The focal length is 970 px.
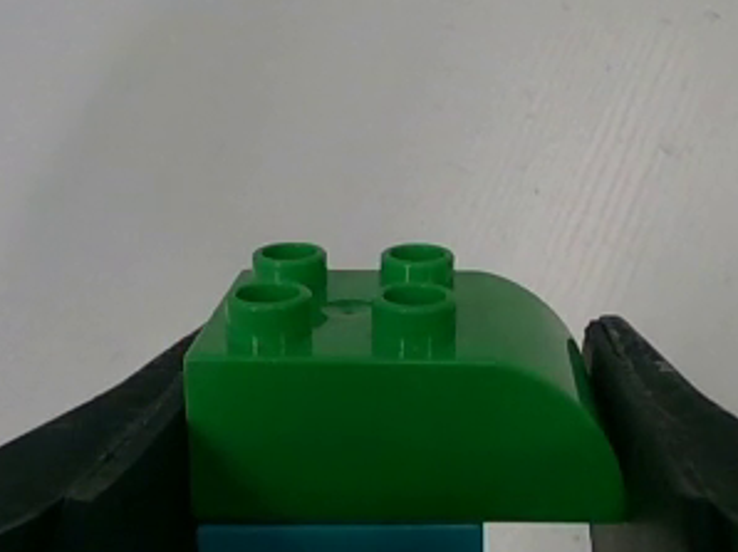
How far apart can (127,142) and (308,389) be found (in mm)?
258

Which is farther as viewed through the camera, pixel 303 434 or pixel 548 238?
pixel 548 238

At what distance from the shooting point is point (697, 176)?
1.022 ft

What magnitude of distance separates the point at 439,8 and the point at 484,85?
0.03m

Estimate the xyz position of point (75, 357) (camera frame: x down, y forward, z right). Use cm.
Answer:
(2.6, 32.4, -9.5)

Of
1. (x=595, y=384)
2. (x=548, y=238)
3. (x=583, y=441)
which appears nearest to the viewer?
(x=583, y=441)

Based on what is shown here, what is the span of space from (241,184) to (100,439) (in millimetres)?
239

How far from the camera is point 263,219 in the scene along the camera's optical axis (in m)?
0.33

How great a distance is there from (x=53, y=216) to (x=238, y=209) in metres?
0.06

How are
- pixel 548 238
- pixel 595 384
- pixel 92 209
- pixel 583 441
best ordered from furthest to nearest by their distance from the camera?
1. pixel 92 209
2. pixel 548 238
3. pixel 595 384
4. pixel 583 441

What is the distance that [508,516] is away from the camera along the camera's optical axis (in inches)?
4.10

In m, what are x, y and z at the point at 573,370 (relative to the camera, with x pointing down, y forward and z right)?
(0.011, 0.112, 0.024)

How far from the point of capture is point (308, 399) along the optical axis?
10.2 centimetres

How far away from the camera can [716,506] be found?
0.253 ft

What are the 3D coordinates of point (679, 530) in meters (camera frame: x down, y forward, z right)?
(0.022, 0.083, 0.027)

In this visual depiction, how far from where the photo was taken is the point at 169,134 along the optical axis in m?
0.34

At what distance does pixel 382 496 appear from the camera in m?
0.10

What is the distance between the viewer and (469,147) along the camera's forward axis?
0.33 meters

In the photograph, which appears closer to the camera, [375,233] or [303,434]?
[303,434]

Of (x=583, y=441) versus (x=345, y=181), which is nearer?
(x=583, y=441)

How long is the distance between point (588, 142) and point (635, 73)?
31mm

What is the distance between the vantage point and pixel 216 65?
1.130 ft
